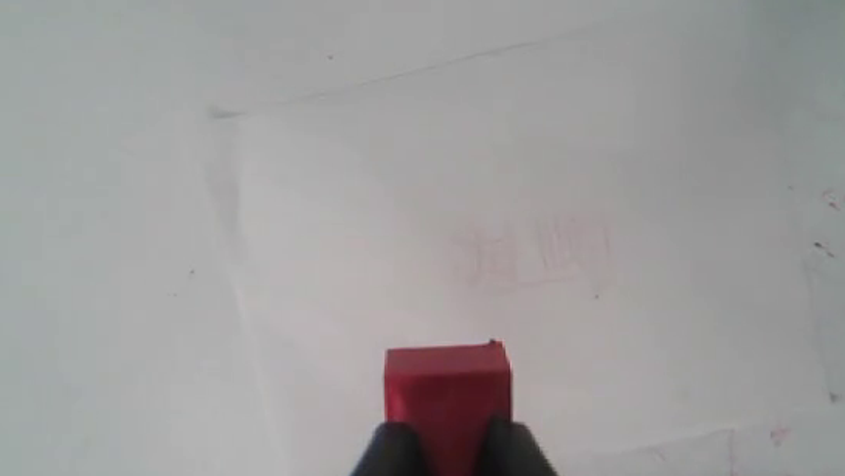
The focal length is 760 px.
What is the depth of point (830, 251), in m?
0.192
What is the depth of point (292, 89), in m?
0.195
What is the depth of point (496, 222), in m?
0.195
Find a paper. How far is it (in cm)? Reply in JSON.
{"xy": [569, 200], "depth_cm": 19.4}
